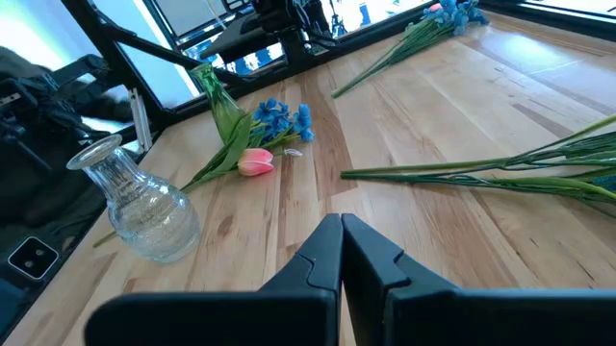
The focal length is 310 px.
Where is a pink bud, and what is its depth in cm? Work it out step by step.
Location: (254, 162)
Endpoints: (239, 162), (270, 162)
Span in the image = 270 - 239 = 31 px
Real span ~ 4.0 cm
Depth = focal length * real span / span in the image = 310 * 4.0 / 31 = 40.0 cm
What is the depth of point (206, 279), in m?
0.29
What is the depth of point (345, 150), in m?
0.38
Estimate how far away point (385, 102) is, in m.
0.44
